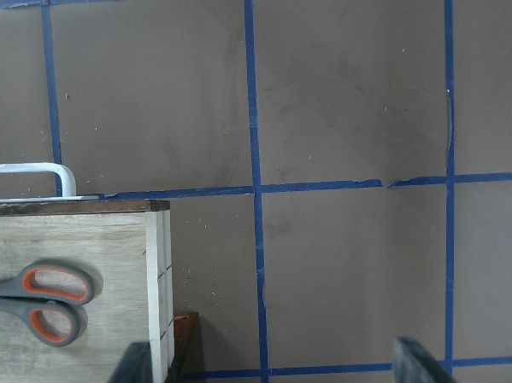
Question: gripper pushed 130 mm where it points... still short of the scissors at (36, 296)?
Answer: Yes.

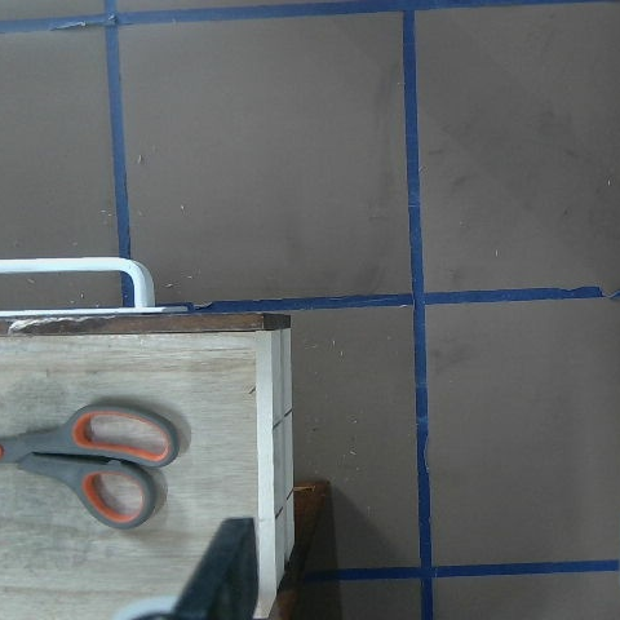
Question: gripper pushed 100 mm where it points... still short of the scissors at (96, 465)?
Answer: Yes.

